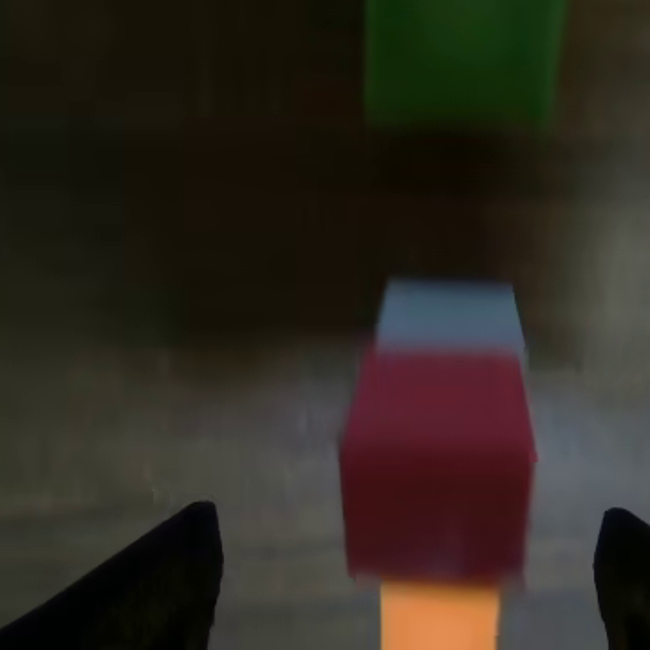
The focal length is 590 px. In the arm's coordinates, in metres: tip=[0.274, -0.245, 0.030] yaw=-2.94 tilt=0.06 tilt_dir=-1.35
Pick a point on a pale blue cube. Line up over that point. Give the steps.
Pale blue cube: pixel (450, 320)
Where the gripper would land: (402, 542)
Gap right in the image: about 0.008 m
Gap up in the image: about 0.030 m
Image right, in the arm's axes = (cos(yaw), sin(yaw)) = (cos(-2.94), sin(-2.94)) = (-0.980, -0.200)
Image up, in the arm's axes = (-sin(yaw), cos(yaw)) = (0.200, -0.980)
Move = gap right * image right + gap up * image up = 0.008 * (-0.980, -0.200) + 0.030 * (0.200, -0.980) = (-0.002, -0.031) m
Goal = tip + move = (0.274, -0.245) + (-0.002, -0.031) = (0.272, -0.276) m
Distance to move = sqrt((-0.002)^2 + (-0.031)^2) = 0.031 m
Already lined up (within 0.02 m)? 0.031 >= 0.02, so no
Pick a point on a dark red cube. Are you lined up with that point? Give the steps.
Dark red cube: pixel (436, 473)
Where the gripper would land: (402, 542)
Gap right in the image: about 0.006 m
Gap up in the image: about 0.024 m
Image right, in the arm's axes = (cos(yaw), sin(yaw)) = (cos(-2.94), sin(-2.94)) = (-0.980, -0.200)
Image up, in the arm's axes = (-sin(yaw), cos(yaw)) = (0.200, -0.980)
Move = gap right * image right + gap up * image up = 0.006 * (-0.980, -0.200) + 0.024 * (0.200, -0.980) = (-0.001, -0.025) m
Goal = tip + move = (0.274, -0.245) + (-0.001, -0.025) = (0.273, -0.270) m
Distance to move = sqrt((-0.001)^2 + (-0.025)^2) = 0.025 m
Lined up (within 0.02 m)? 0.025 >= 0.02, so no
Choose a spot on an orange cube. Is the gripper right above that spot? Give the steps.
Orange cube: pixel (441, 620)
Where the gripper would land: (402, 542)
Gap right in the image: about 0.007 m
Gap up in the image: about -0.034 m
Image right, in the arm's axes = (cos(yaw), sin(yaw)) = (cos(-2.94), sin(-2.94)) = (-0.980, -0.200)
Image up, in the arm's axes = (-sin(yaw), cos(yaw)) = (0.200, -0.980)
Move = gap right * image right + gap up * image up = 0.007 * (-0.980, -0.200) + (-0.034) * (0.200, -0.980) = (-0.014, 0.032) m
Goal = tip + move = (0.274, -0.245) + (-0.014, 0.032) = (0.260, -0.213) m
Distance to move = sqrt((-0.014)^2 + 0.032^2) = 0.035 m
Lined up (within 0.02 m)? 0.035 >= 0.02, so no
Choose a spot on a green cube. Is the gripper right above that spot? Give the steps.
Green cube: pixel (463, 64)
Where the gripper would land: (402, 542)
Gap right in the image: about 0.009 m
Gap up in the image: about 0.073 m
Image right, in the arm's axes = (cos(yaw), sin(yaw)) = (cos(-2.94), sin(-2.94)) = (-0.980, -0.200)
Image up, in the arm's axes = (-sin(yaw), cos(yaw)) = (0.200, -0.980)
Move = gap right * image right + gap up * image up = 0.009 * (-0.980, -0.200) + 0.073 * (0.200, -0.980) = (0.006, -0.073) m
Goal = tip + move = (0.274, -0.245) + (0.006, -0.073) = (0.280, -0.318) m
Distance to move = sqrt(0.006^2 + (-0.073)^2) = 0.073 m
Lined up (within 0.02 m)? 0.073 >= 0.02, so no
